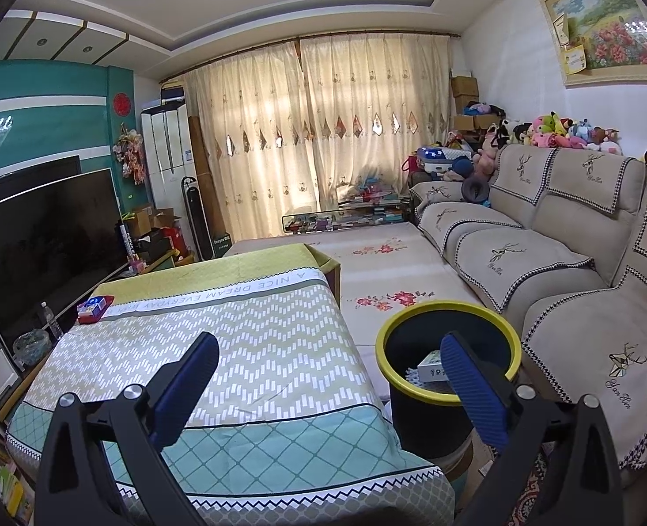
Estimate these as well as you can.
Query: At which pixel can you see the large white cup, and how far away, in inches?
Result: no large white cup visible
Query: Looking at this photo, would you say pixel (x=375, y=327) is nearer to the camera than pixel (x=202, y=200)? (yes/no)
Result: yes
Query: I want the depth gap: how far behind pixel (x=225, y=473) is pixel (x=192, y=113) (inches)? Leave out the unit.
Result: 94.3
